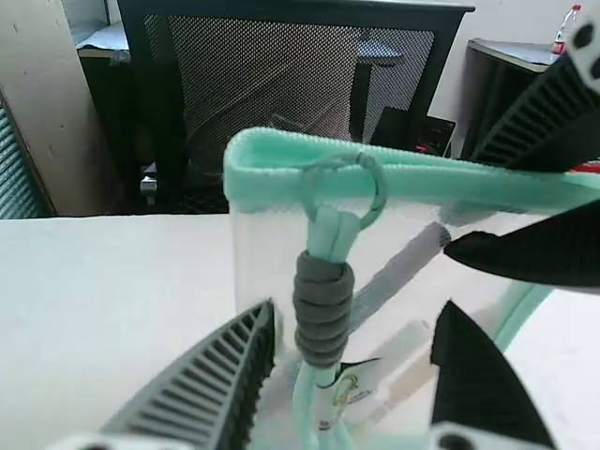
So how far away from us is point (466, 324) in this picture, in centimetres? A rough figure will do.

Measured from the camera, point (466, 324) is 12 centimetres away.

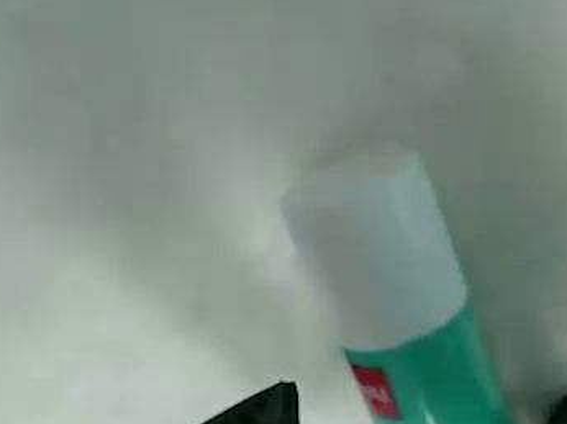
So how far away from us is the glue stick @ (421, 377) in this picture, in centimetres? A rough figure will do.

Measured from the camera, the glue stick @ (421, 377) is 12 centimetres away.

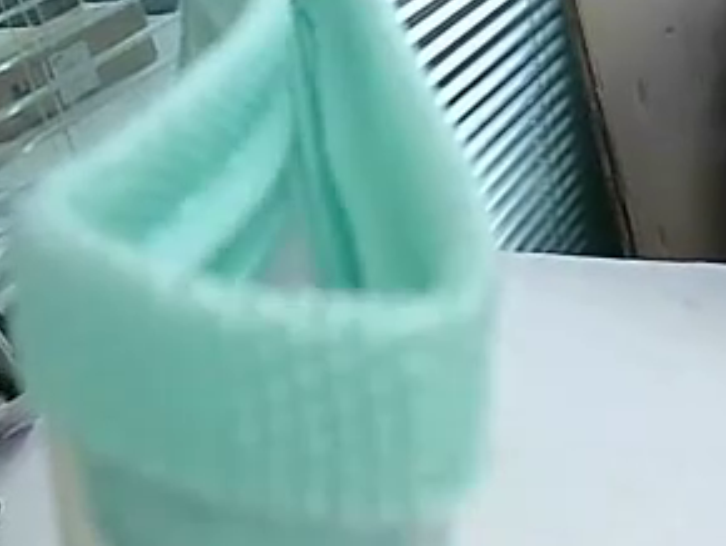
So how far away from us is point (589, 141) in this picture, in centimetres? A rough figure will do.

Measured from the camera, point (589, 141) is 117 centimetres away.

